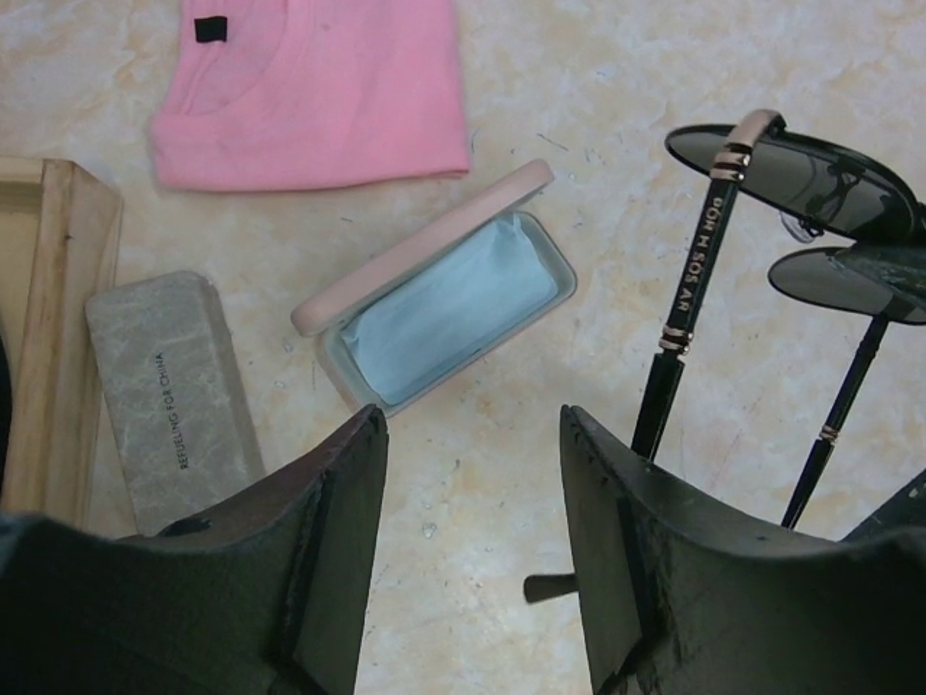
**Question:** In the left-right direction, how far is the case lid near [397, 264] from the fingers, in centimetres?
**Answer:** left: 4.0 cm

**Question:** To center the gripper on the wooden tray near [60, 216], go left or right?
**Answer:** left

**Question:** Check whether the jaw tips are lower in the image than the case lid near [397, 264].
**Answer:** yes

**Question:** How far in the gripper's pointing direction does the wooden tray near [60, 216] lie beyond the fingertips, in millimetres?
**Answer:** 169 mm

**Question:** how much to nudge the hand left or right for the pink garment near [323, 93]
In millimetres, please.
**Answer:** left: 99 mm

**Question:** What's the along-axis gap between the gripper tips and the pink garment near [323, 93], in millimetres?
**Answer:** 277 mm

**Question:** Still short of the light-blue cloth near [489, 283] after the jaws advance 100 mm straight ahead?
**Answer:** yes

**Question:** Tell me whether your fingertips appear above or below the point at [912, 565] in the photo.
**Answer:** above

